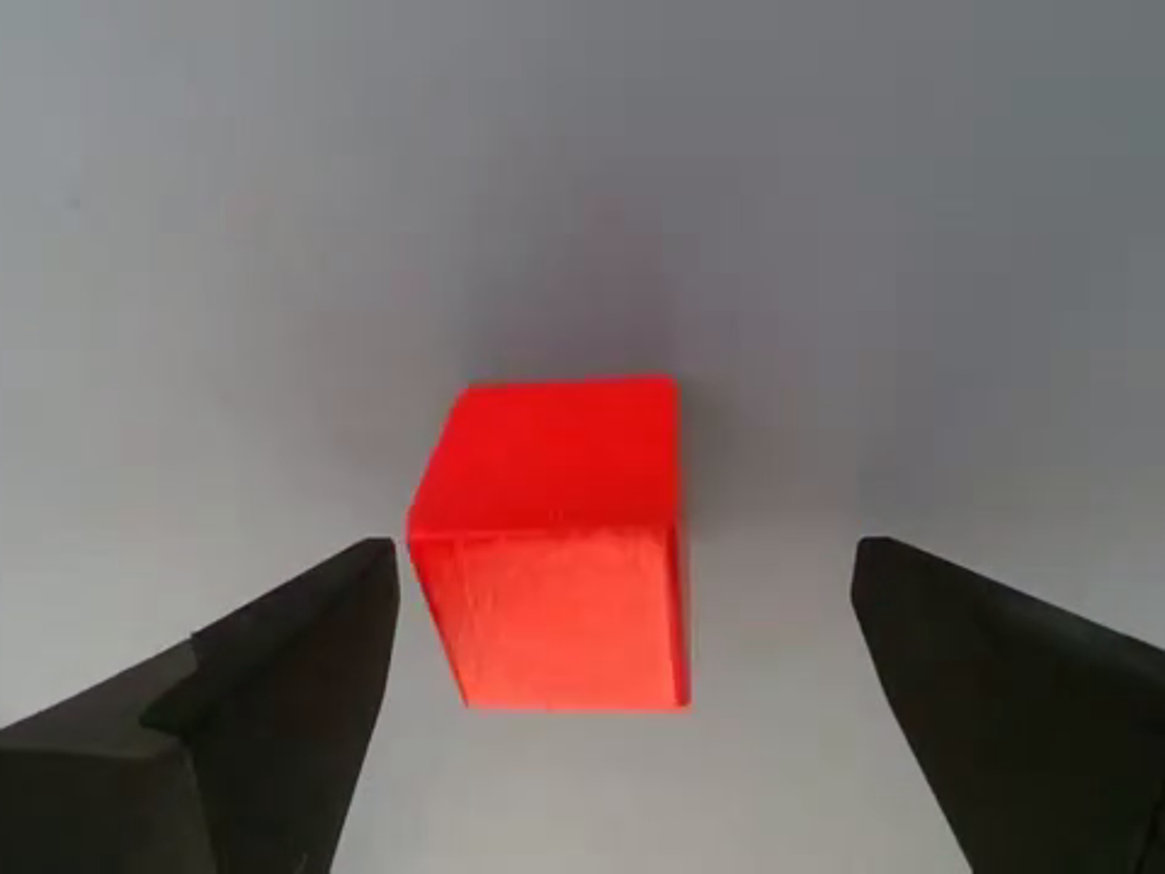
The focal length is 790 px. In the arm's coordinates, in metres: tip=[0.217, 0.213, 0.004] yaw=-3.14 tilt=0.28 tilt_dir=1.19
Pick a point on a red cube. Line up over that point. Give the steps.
Red cube: at (554, 542)
Where the gripper would land: (625, 580)
Error right in the picture ~ -0.008 m
Error up in the picture ~ 0.022 m
Picture right, in the arm's axes = (cos(yaw), sin(yaw)) = (cos(-3.14), sin(-3.14)) = (-1.000, -0.002)
Picture up, in the arm's axes = (-sin(yaw), cos(yaw)) = (0.002, -1.000)
Move = error right * picture right + error up * picture up = -0.008 * (-1.000, -0.002) + 0.022 * (0.002, -1.000) = (0.008, -0.022) m
Target = tip + move = (0.217, 0.213) + (0.008, -0.022) = (0.225, 0.191) m
Length of the move = sqrt(0.008**2 + (-0.022)**2) = 0.023 m
Lined up already (within 0.02 m)? 0.023 >= 0.02, so no
